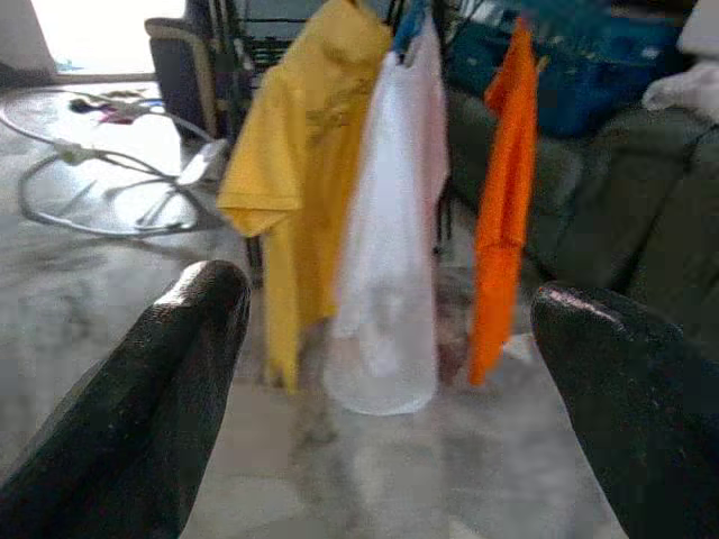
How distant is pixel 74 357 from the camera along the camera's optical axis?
3.330 ft

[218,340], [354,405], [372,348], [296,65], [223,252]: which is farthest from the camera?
[223,252]

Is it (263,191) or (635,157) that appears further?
(635,157)

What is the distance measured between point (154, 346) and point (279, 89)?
1.679 feet

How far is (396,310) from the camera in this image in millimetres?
700

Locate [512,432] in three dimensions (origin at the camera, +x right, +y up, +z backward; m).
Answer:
(0.307, -0.340, -0.946)

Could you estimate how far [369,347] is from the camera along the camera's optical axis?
75.6 centimetres

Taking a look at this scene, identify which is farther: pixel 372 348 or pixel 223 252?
pixel 223 252

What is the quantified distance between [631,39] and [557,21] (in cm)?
17.0

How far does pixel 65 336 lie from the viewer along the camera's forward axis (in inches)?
41.86

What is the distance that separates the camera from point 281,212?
59.4cm

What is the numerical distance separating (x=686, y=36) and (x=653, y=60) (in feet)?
0.241

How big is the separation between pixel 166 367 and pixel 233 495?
2.864 ft

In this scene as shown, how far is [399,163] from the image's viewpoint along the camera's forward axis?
572mm

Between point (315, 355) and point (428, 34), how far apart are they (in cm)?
71.2

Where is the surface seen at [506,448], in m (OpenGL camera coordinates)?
(0.284, -0.362, -0.917)

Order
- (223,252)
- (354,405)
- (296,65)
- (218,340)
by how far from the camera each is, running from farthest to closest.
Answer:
(223,252)
(354,405)
(296,65)
(218,340)

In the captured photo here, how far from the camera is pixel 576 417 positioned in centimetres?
8.7

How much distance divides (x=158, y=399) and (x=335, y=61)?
0.605 metres

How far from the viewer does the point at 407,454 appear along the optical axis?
0.893 meters

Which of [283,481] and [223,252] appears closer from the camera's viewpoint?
[283,481]

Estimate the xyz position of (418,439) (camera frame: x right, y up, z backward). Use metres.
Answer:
(0.109, -0.344, -0.918)

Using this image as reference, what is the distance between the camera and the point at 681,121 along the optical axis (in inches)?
36.72
